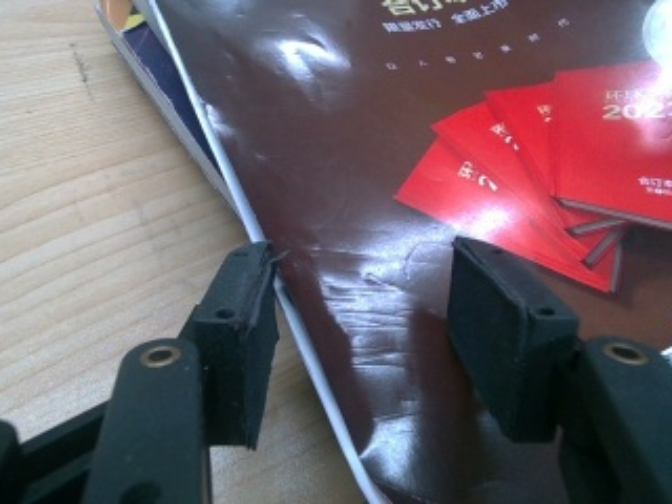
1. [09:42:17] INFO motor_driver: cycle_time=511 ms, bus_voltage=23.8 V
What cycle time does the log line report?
511 ms
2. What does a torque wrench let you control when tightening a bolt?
It lets you control how much turning force is applied to the bolt.
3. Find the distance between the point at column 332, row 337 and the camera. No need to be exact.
The camera depth at the point at column 332, row 337 is 10 centimetres.
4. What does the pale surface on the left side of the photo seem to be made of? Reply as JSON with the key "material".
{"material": "wood"}
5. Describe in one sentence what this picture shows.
Two black gripper fingers are positioned over a glossy brown magazine with red booklets printed on its cover, lying on top of another publication on a light wooden surface.
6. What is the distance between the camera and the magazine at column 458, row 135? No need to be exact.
Looking through the camera, the magazine at column 458, row 135 is about 14 centimetres away.
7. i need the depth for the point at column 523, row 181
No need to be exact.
The camera sees the point at column 523, row 181 at a depth of 13 centimetres.
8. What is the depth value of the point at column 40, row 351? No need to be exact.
In this image, the depth of the point at column 40, row 351 is roughly 13 centimetres.
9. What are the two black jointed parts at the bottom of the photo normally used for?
Gripping and holding objects
